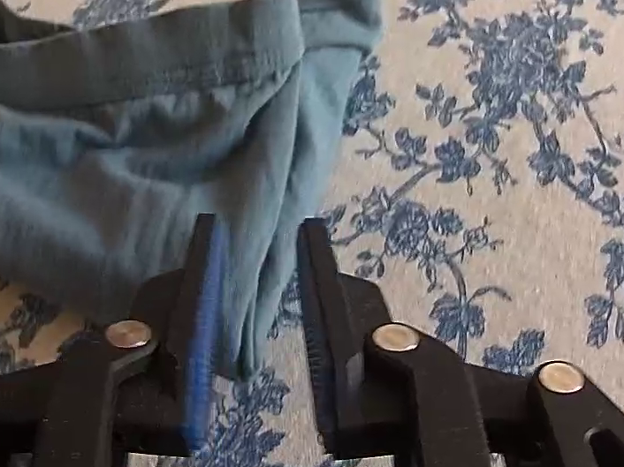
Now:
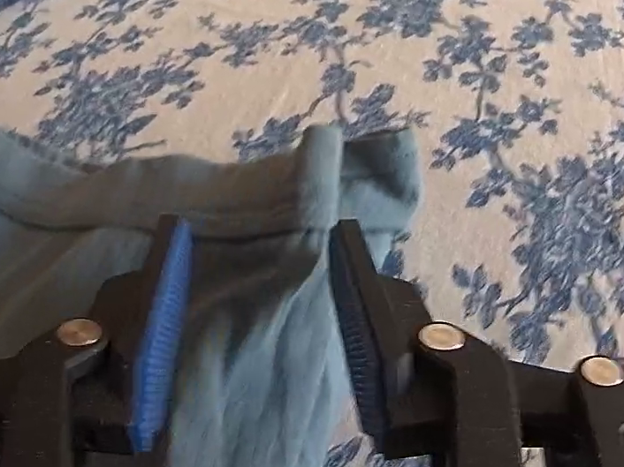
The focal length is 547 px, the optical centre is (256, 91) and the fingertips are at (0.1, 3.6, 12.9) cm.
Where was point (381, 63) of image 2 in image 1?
out of view
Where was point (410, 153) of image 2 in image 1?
out of view
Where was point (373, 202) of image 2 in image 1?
[343, 26]
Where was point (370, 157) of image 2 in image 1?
out of view
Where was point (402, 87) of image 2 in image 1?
out of view
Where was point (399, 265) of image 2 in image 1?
[370, 84]
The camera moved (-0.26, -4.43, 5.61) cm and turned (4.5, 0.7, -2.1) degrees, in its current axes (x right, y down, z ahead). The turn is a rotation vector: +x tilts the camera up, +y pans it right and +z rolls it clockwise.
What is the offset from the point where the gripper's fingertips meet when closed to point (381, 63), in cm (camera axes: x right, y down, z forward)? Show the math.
Same point in image 1: out of view, so can't triangulate
Depth by eye ≈ 27.8 cm
Right of the camera = (x - centre x) · depth / focal length = (381 - 256) · 27.8 / 547 = 6.4 cm
Down from the camera = (y - centre y) · depth / focal length = (63 - 91) · 27.8 / 547 = -1.4 cm
Offset = (right, down, depth) - fingertips = (6.4, -1.4, 27.8) - (0.1, 3.6, 12.9) = (6.3, -5.0, 14.9) cm
Is that point where the fingertips would close? no
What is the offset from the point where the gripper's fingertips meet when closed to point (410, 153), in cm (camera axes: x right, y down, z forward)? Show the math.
Same point in image 1: out of view, so can't triangulate
Depth by eye ≈ 17.6 cm
Right of the camera ≈ 5.1 cm
Down from the camera ≈ 2.1 cm
Offset = (right, down, depth) - fingertips = (5.1, 2.1, 17.6) - (0.1, 3.6, 12.9) = (5.0, -1.5, 4.7) cm
Is that point where the fingertips would close? no
